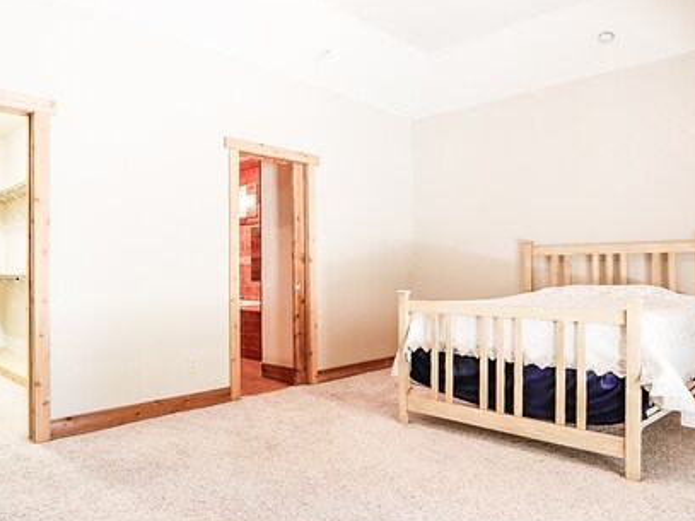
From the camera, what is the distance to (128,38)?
3400 mm

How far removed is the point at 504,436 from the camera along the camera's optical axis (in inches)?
129

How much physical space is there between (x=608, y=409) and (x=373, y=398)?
174 centimetres

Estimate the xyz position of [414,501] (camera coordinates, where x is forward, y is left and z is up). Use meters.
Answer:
(2.29, -0.27, -1.02)

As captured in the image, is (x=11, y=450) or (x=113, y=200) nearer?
(x=11, y=450)

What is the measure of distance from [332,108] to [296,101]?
463 mm

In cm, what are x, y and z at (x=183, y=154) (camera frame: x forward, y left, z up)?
(371, 118, 76)

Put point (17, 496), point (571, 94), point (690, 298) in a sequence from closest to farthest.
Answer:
point (17, 496) → point (690, 298) → point (571, 94)

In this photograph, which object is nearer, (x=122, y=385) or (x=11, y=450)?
(x=11, y=450)

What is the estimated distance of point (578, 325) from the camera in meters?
2.83

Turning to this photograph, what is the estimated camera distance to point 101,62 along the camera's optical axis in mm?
3246

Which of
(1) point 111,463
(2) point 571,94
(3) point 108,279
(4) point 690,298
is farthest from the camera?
(2) point 571,94

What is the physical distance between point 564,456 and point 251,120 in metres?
3.13

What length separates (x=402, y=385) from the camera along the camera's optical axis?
3486mm

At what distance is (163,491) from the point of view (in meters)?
2.27

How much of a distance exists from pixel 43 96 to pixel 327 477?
105 inches

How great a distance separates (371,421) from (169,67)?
110 inches

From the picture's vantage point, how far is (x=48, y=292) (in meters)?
2.92

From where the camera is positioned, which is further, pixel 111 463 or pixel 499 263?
pixel 499 263

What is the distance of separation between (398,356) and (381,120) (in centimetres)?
287

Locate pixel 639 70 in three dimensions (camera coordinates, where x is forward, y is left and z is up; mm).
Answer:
(4675, -2283, 1503)

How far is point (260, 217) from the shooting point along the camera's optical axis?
5.27 meters

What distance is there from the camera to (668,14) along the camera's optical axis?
427 centimetres
